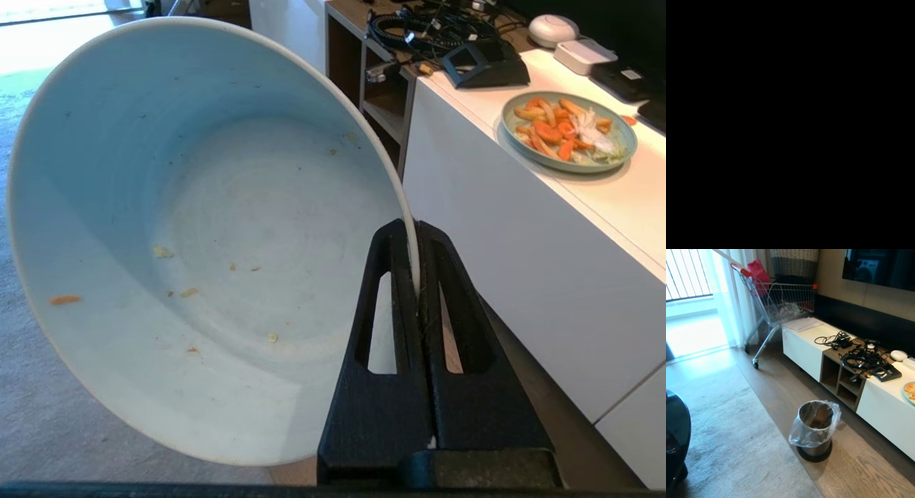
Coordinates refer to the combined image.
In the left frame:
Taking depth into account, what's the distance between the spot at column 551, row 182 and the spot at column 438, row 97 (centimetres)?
25.5 centimetres

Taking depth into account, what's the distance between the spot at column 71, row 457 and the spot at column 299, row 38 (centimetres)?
111.8 centimetres

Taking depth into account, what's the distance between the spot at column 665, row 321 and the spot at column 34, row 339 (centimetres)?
105.0 centimetres

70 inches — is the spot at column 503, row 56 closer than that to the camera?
yes

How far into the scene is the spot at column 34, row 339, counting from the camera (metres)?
0.902 metres

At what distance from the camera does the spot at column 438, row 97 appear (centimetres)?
74.2 centimetres

